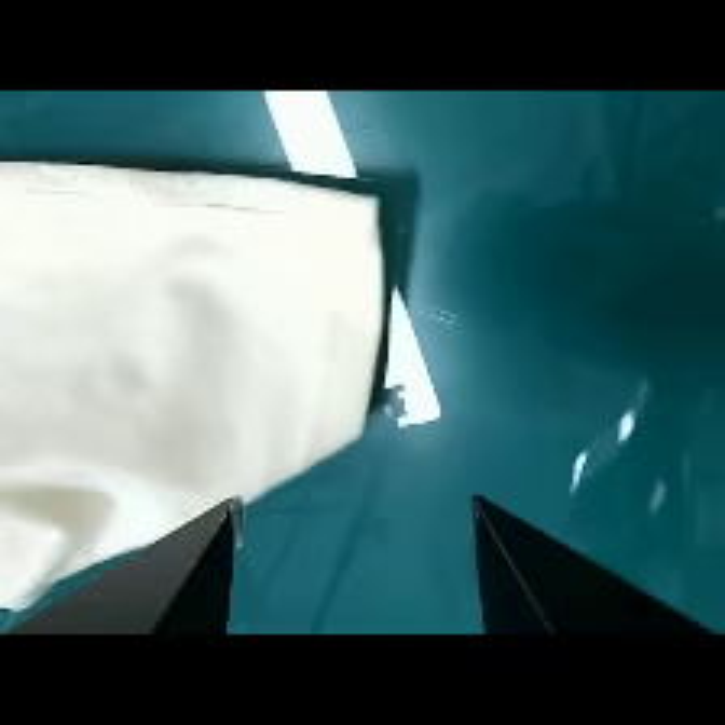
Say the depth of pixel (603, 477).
It's about 20.4 centimeters away.
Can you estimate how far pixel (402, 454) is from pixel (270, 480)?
Roughly 4.2 centimeters in a straight line.
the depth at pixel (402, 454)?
The camera is 22.3 centimeters from pixel (402, 454).
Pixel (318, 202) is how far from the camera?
Pixel (318, 202) sits about 19.4 centimeters away.
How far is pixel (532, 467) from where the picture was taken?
Somewhere near 21.0 centimeters.
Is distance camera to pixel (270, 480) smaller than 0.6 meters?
yes
